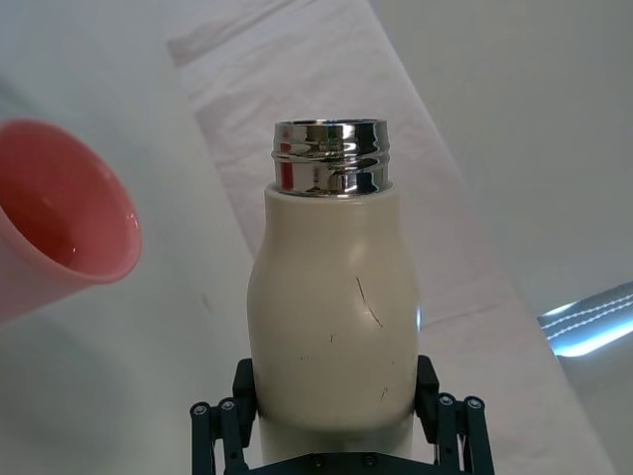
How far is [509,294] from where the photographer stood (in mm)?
517

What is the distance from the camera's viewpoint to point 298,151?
12.5cm

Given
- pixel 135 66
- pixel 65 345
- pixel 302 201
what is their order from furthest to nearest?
pixel 135 66, pixel 65 345, pixel 302 201

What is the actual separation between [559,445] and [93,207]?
0.59 m

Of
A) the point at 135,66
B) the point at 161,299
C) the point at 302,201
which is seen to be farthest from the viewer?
the point at 135,66

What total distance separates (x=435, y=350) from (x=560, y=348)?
322 mm

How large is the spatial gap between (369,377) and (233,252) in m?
0.37

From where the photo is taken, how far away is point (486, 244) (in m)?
0.53

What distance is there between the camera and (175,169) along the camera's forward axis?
442mm

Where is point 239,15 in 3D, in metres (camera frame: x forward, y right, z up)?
(0.646, -0.126, 0.365)

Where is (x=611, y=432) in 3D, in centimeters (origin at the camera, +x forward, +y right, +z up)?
(71.2, 54.6, -36.2)

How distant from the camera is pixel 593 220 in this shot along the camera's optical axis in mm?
709

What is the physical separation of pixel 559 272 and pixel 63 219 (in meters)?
0.79

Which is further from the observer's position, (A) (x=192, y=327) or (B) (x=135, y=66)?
(B) (x=135, y=66)

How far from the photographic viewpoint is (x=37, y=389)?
0.18m

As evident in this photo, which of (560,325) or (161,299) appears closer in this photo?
(161,299)

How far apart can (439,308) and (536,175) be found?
38.3 cm

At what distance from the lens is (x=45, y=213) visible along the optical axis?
0.17 metres

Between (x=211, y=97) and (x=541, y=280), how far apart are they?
68.2cm

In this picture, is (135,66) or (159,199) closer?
(159,199)

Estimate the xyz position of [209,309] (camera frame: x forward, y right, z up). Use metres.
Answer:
(0.372, -0.101, -0.068)

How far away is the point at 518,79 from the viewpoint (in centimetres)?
70.9

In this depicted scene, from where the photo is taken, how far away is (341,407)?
139 millimetres
